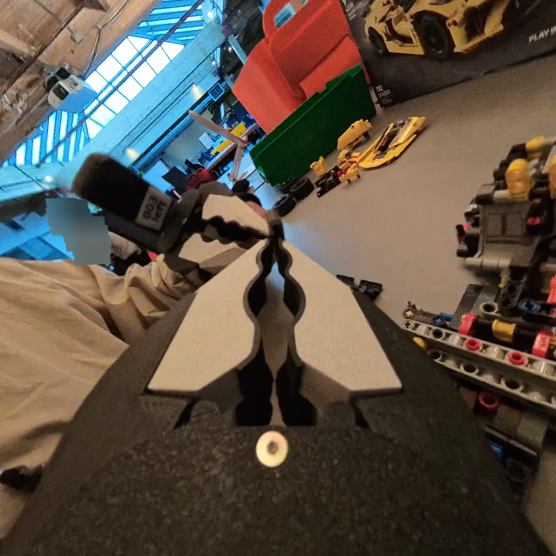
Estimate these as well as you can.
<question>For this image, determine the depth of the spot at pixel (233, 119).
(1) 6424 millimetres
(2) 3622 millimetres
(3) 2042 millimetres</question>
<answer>2</answer>
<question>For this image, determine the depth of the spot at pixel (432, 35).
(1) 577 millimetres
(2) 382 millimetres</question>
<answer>2</answer>
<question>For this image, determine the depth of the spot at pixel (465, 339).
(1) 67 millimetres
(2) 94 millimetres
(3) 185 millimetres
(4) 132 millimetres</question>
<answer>4</answer>
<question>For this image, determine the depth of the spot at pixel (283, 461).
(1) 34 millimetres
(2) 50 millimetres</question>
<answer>2</answer>
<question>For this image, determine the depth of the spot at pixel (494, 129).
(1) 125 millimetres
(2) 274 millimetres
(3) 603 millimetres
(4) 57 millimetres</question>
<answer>2</answer>
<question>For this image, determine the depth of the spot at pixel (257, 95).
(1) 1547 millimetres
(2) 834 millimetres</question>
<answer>2</answer>
